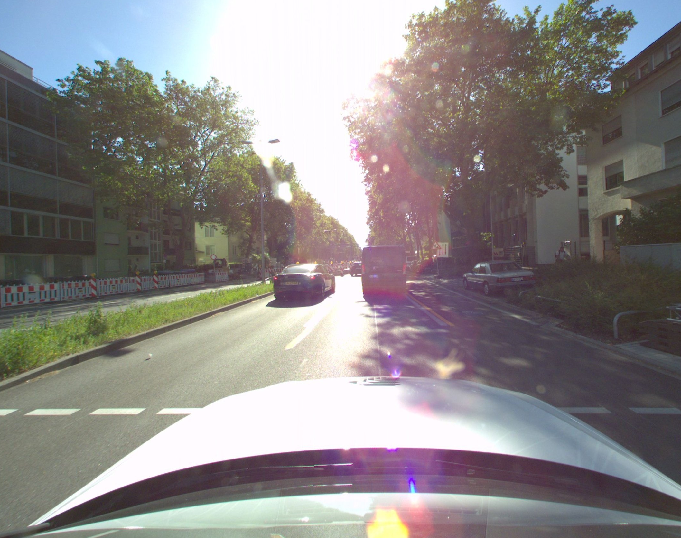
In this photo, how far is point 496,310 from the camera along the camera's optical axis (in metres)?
9.08

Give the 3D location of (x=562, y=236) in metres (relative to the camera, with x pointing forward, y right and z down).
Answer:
(28.98, 22.21, -3.21)

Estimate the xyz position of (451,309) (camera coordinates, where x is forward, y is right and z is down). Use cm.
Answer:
(950, 350, 124)

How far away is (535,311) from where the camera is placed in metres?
8.53

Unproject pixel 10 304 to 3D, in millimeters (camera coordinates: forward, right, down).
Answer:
(16011, -15041, 1588)

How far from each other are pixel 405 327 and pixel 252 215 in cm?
4588

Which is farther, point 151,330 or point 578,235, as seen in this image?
point 578,235

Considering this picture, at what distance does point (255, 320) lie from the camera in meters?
8.63

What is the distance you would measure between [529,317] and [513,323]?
1152mm

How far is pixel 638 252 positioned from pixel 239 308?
14.0 meters

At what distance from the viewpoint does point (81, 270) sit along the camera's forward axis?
109 feet

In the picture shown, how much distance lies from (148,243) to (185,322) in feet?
129

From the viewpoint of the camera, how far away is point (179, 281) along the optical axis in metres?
27.9

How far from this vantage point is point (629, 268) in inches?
330

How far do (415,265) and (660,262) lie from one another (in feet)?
91.6

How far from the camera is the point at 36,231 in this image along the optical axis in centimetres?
3401

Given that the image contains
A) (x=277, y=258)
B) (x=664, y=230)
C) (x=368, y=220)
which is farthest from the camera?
(x=277, y=258)

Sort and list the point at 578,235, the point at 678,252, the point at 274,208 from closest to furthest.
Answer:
the point at 678,252, the point at 578,235, the point at 274,208

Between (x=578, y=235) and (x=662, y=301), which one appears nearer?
(x=662, y=301)

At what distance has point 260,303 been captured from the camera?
1193 cm

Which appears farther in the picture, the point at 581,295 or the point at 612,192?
the point at 612,192

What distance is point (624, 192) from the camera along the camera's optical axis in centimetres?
1728

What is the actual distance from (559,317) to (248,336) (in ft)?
25.2
